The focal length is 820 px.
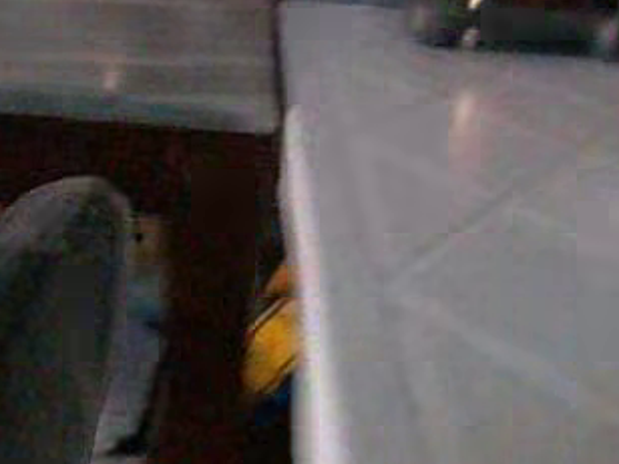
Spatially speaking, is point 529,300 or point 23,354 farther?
point 529,300

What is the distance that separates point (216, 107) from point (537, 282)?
23.2cm

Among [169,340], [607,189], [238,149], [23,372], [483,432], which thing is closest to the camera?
[23,372]

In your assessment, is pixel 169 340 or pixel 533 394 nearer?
pixel 533 394

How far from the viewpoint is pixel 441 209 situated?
370mm

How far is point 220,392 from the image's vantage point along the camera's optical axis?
61.3cm

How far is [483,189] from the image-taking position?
397mm

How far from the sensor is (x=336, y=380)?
0.825 ft

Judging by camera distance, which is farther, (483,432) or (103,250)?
(483,432)

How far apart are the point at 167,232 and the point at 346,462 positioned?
0.333 meters

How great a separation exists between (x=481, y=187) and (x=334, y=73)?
0.191 m

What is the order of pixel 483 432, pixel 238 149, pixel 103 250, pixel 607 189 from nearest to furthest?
pixel 103 250 → pixel 483 432 → pixel 607 189 → pixel 238 149

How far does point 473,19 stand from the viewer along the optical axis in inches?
25.37

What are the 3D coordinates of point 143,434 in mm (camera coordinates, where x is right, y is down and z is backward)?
(-184, 225, -923)

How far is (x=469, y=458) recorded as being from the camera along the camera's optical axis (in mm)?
225

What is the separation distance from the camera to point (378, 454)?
0.731 feet

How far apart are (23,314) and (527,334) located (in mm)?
238

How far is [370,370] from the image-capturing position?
0.843ft

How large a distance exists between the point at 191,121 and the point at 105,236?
39.5cm

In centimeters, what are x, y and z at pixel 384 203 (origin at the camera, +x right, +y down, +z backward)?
(3.4, -1.3, -37.0)

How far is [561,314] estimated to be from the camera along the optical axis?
0.300 metres

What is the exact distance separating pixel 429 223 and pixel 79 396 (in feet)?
0.933

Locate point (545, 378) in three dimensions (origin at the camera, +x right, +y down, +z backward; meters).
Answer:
(0.076, 0.047, -0.263)
